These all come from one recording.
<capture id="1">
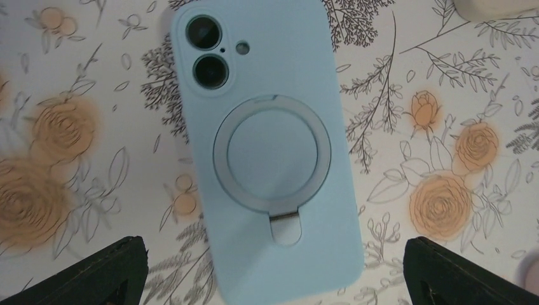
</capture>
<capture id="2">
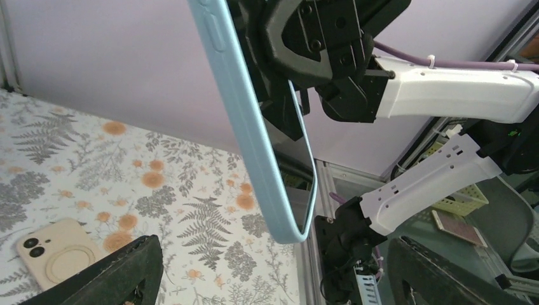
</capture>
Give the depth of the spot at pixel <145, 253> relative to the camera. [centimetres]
Somewhere near 8.1 centimetres.
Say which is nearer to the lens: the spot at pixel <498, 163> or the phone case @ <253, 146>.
The phone case @ <253, 146> is nearer.
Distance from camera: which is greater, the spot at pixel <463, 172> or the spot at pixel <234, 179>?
The spot at pixel <234, 179> is further away.
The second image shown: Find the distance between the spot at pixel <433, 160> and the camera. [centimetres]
The camera is 40.8 centimetres from the spot at pixel <433, 160>.
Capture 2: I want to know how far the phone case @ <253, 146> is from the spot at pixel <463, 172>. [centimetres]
It's about 38.6 centimetres.
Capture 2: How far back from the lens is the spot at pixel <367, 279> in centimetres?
55.6 centimetres.
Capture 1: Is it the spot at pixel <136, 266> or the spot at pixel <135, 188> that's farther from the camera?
That would be the spot at pixel <135, 188>.
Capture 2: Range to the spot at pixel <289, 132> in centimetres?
15.5 centimetres or so.
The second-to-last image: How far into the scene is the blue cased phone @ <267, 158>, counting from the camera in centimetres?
13.1 centimetres.
